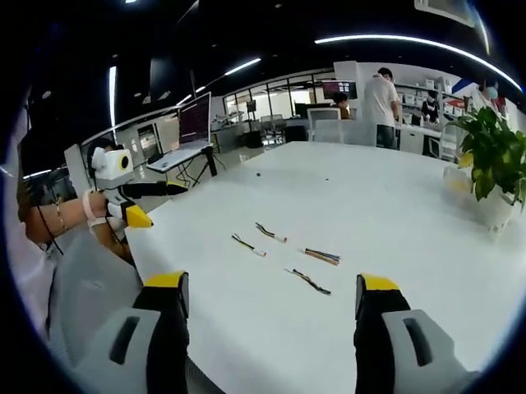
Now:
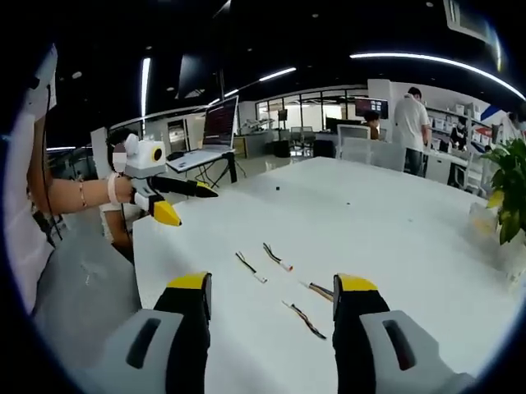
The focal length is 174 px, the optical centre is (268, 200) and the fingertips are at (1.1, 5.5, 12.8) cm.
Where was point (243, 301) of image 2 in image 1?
[248, 275]
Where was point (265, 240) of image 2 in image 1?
[256, 219]
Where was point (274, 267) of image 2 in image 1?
[269, 241]
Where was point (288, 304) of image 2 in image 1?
[290, 270]
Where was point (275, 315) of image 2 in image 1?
[278, 281]
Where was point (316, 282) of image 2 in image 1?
[311, 247]
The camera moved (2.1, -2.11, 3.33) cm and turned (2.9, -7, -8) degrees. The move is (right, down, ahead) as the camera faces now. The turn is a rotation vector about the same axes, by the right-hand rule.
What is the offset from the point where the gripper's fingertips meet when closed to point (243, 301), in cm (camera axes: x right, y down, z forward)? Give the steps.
In image 1: (248, 275)
Lens distortion: too large to triangulate
Depth ≈ 24.2 cm
Right of the camera ≈ -4.0 cm
Down from the camera ≈ 16.2 cm
From the fingertips = (right, down, depth) - fingertips = (-4.0, 16.2, 24.2) - (1.1, 5.5, 12.8) = (-5.1, 10.7, 11.4) cm
Would closing now pinch that exact spot? no
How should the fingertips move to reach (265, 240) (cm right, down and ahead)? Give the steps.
In image 1: (256, 219)
Lens distortion: small
Corrected for the turn = (256, 219) rotated by (-2.9, 7, 8) degrees = (274, 228)
Shift in y = 228 - 240 = -12 px
Pixels from centre = 228 - 200 = 28 px
Depth = (focal length · move down - pixels from centre · move ahead) / shift = (174 · (-2.11) - 28 · 3.33) / (-12) = (-367.14 - 93.24) / (-12) = -460.38 / (-12) = 38.4 cm
Right of the camera ≈ -0.8 cm
Down from the camera ≈ 8.9 cm
From the fingertips = (right, down, depth) - fingertips = (-0.8, 8.9, 38.4) - (1.1, 5.5, 12.8) = (-1.9, 3.4, 25.6) cm
Would closing now pinch that exact spot? no
